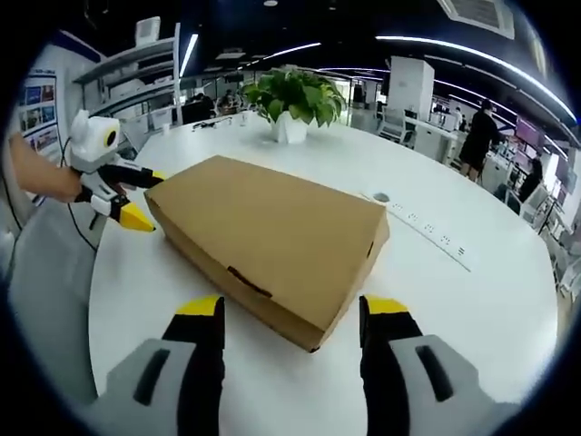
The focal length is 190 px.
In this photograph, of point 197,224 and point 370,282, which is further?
point 370,282

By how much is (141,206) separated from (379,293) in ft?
1.66

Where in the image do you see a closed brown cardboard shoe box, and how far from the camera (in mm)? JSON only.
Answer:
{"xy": [272, 236], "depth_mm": 158}

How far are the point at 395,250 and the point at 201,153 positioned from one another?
0.69 m

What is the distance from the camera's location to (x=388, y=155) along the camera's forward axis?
2.109 feet

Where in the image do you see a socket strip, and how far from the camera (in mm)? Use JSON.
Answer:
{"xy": [428, 232], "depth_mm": 294}

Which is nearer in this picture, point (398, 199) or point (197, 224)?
point (197, 224)

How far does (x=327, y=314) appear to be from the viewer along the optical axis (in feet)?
0.34

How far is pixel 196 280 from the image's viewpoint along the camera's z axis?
0.718 ft

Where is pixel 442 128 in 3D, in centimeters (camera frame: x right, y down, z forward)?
(384.4, -219.1, 334.0)

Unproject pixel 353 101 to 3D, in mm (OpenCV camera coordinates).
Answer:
(2042, -3712, 5222)

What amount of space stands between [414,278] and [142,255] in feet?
1.38

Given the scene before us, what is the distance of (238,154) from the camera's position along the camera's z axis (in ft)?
1.96

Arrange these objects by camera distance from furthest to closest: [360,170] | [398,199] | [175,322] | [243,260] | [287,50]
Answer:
[287,50]
[360,170]
[398,199]
[243,260]
[175,322]

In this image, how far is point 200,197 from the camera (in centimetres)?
20.9

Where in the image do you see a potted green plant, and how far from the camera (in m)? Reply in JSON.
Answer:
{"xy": [296, 95], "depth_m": 0.540}

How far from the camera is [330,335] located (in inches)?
6.61

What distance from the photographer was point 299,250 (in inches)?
5.76

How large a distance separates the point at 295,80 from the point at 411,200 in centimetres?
50.3

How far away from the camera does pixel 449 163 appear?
198.4cm

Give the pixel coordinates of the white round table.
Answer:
[472, 308]
